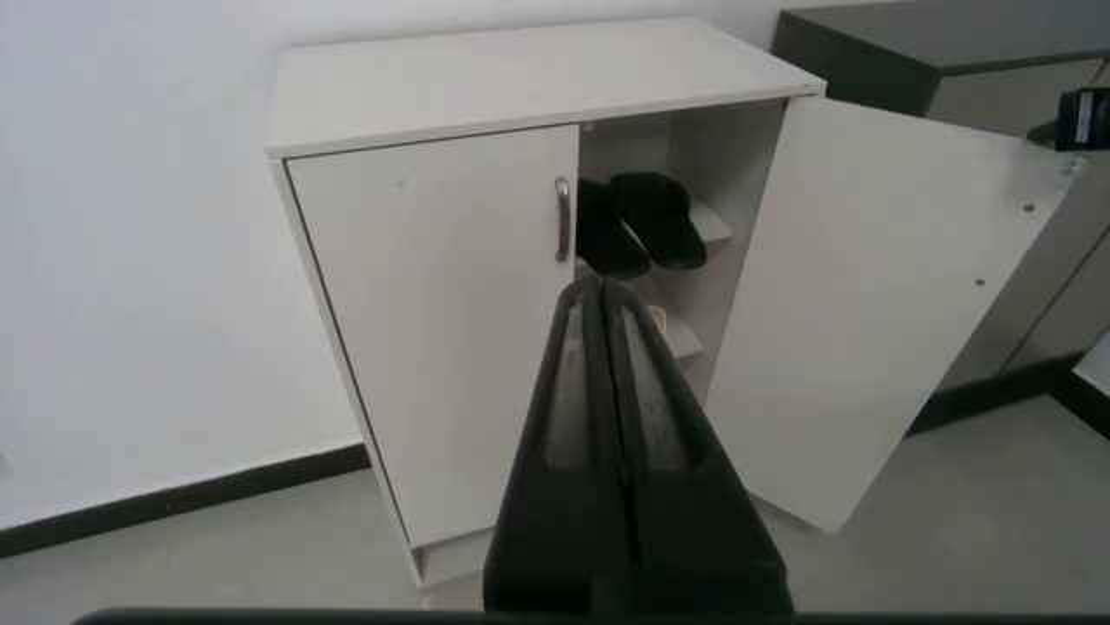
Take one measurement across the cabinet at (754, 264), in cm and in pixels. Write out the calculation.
True span ≈ 63.9 cm
Endpoints: (322, 321), (1040, 228)
Span in pixels = √((1040 - 322)² + (321 - 228)²) = 724 px
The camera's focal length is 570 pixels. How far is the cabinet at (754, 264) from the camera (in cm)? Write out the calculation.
Distance = focal length × true span / span in pixels = 570 × 63.9 / 724 = 50.3 cm
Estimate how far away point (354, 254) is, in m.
0.457
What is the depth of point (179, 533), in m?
0.927
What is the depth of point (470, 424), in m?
0.649
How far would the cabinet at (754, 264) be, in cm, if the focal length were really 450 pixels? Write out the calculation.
Distance = focal length × true span / span in pixels = 450 × 63.9 / 724 = 39.7 cm
